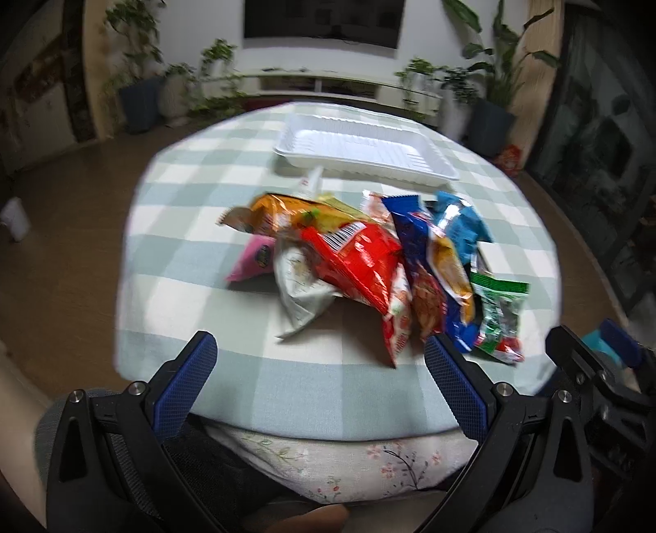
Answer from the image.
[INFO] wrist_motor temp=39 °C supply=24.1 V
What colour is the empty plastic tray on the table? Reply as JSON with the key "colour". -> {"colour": "white"}
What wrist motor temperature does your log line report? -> 39 °C
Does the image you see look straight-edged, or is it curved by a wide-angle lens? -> Curved by a wide-angle lens
What's the distance to pixel (126, 268) from the camera position, in mm? Roughly is fine. -> Approximately 223 mm.
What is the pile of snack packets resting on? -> The packets are resting on a table covered with a checked tablecloth.
need distance pixel (143, 240) to the pink packet at (251, 258)
Give it in mm. Roughly is fine. -> Approximately 155 mm.
what is distance of the pink packet at (251, 258) to the camera
Give it in mm. Roughly is fine. -> Approximately 222 mm.
